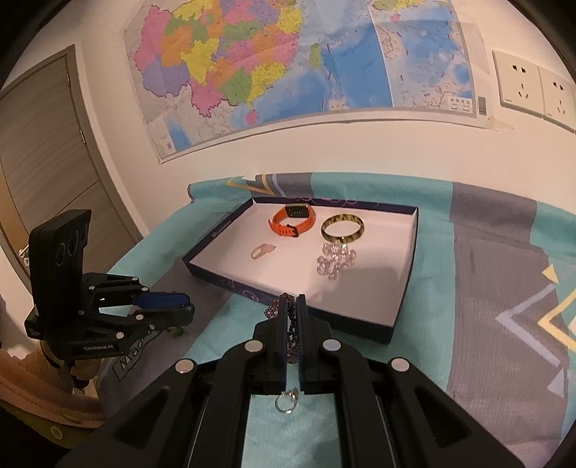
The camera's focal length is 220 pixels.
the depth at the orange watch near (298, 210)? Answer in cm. About 35.7 cm.
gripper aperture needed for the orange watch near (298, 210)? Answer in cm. Around 7.0 cm across.
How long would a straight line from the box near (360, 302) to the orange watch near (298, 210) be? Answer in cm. They're about 19.5 cm apart.
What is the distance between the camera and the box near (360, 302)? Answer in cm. Around 21.3 cm.
